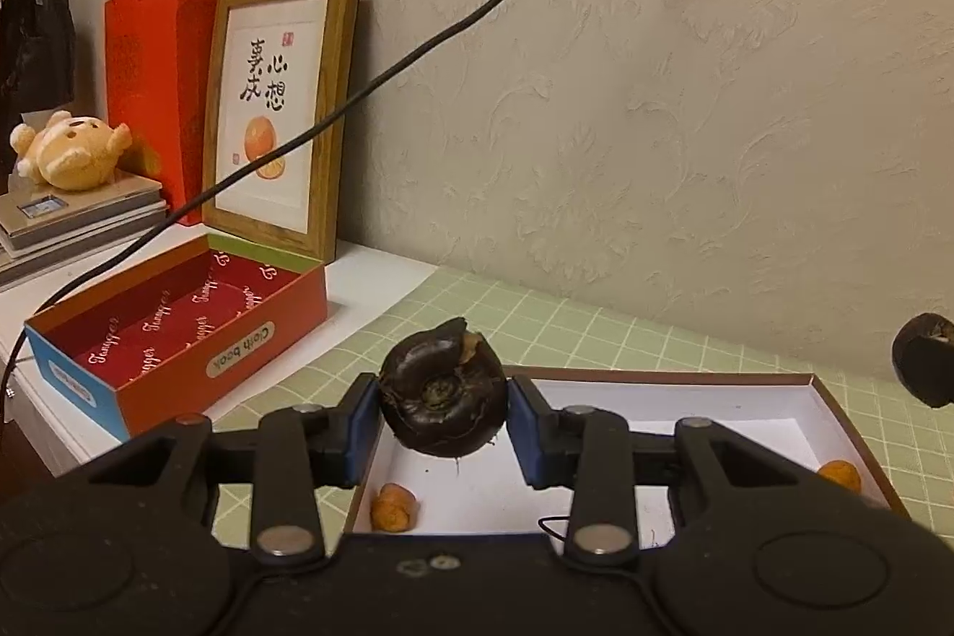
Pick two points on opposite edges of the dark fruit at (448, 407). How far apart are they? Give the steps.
Real size ≈ 3.6 cm
Endpoints: (420, 332), (466, 454)
Size in pixels = √((466 - 420)² + (454 - 332)²) = 130 px
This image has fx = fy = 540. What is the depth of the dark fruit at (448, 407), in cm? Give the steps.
Depth = focal length · real size / size in pixels = 540 · 3.6 / 130 = 15.0 cm
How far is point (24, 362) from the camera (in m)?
0.38
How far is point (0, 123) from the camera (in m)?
0.77
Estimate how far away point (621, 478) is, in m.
0.08
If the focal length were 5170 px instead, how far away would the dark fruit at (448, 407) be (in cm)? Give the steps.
Depth = focal length · real size / size in pixels = 5170 · 3.6 / 130 = 143.2 cm
